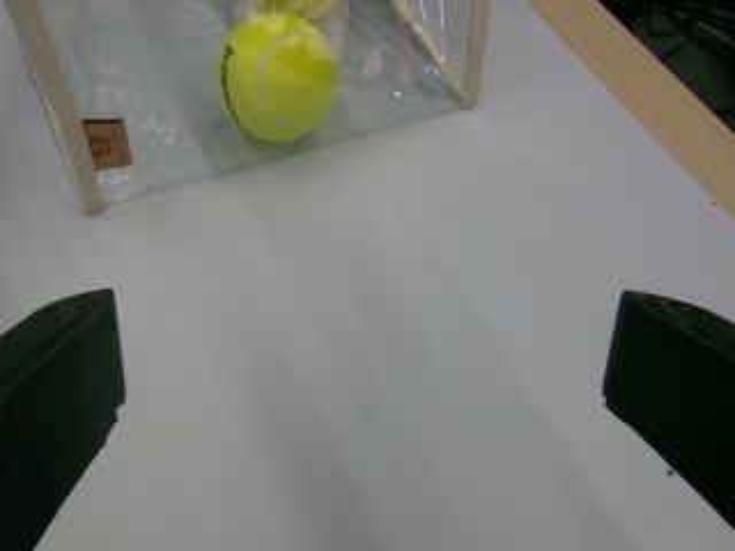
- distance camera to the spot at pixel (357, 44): 34.7 centimetres.
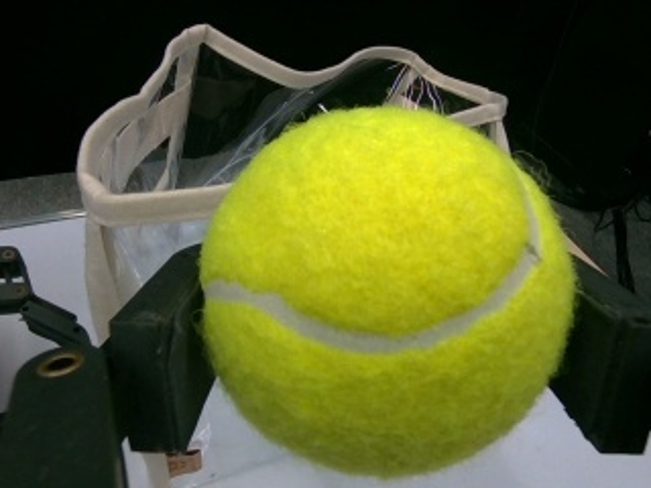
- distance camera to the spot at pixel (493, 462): 29.9 centimetres.
